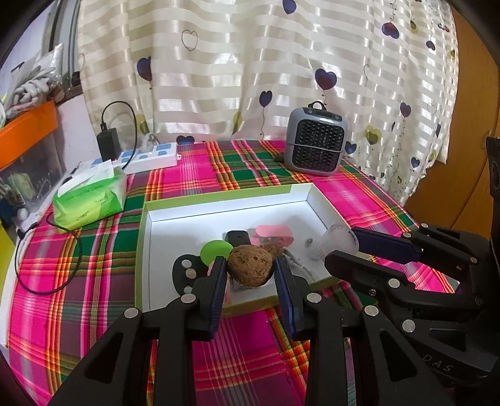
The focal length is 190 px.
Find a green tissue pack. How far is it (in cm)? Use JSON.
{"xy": [91, 197], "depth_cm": 21.8}
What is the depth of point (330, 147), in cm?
33.0
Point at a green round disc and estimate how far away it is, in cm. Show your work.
Location: (216, 250)
Edge pixels: (200, 257), (231, 244)
Size in the image = sqrt((231 - 200)^2 + (257 - 244)^2) = 34 px
Real size ≈ 3.3 cm
Depth = focal length * real size / size in the image = 190 * 3.3 / 34 = 18.4 cm
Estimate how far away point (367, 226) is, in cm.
27.2
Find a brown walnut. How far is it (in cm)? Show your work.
Location: (250, 264)
Edge pixels: (227, 261), (272, 270)
Size in the image = sqrt((272 - 227)^2 + (270 - 261)^2) = 46 px
Real size ≈ 2.8 cm
Depth = focal length * real size / size in the image = 190 * 2.8 / 46 = 11.6 cm
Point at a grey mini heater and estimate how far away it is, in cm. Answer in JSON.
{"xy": [316, 144], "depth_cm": 32.9}
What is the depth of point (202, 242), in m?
0.224
